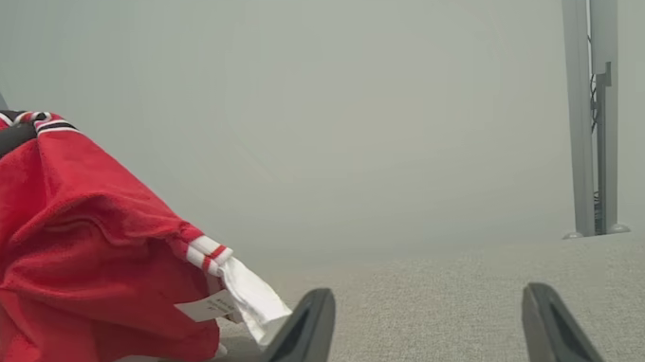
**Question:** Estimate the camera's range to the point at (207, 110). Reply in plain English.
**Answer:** The point at (207, 110) appears at a camera distance of 0.855 meters.

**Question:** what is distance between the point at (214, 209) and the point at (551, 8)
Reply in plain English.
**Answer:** The actual distance between the point at (214, 209) and the point at (551, 8) is close to 0.647 meters.

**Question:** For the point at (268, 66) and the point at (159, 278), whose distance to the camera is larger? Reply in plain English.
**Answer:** In this photo, of the point at (268, 66) and the point at (159, 278), the more distant one is the point at (268, 66).

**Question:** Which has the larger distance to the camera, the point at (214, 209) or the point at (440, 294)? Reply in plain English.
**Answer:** Of the pair the point at (214, 209) and the point at (440, 294), the one farther out is the point at (214, 209).

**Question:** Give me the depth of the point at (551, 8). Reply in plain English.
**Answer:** The point at (551, 8) is at a depth of 0.645 meters.

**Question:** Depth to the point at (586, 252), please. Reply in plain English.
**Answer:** The distance between the camera and the point at (586, 252) comes out to 0.401 meters.

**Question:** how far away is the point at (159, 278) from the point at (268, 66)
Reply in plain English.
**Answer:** The point at (268, 66) and the point at (159, 278) are 0.575 meters apart.

